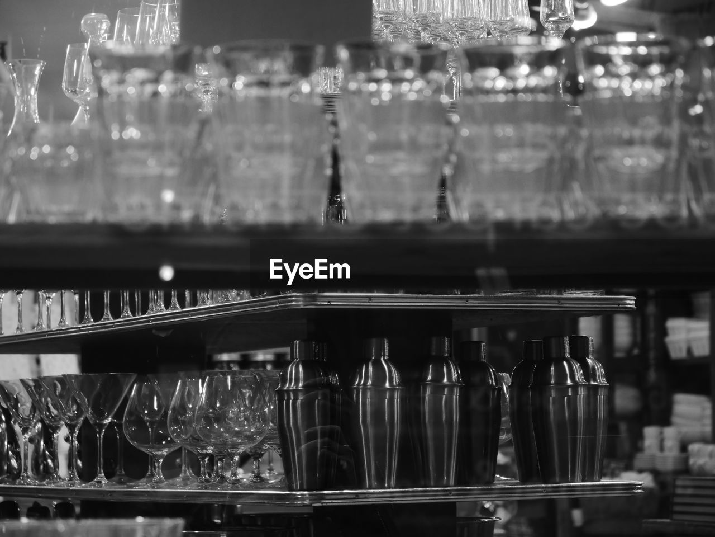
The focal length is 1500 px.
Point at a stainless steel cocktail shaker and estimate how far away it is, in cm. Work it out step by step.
Position in the image: (376, 417)
Opposite edges: (376, 338), (377, 487)
Size in the image = √((377 - 376)² + (487 - 338)²) = 149 px
Physical size ≈ 23.0 cm
Depth = focal length × physical size / size in the image = 1500 × 23.0 / 149 = 231.5 cm
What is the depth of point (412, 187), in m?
1.51
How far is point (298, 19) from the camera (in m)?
2.42
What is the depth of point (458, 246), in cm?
150.4
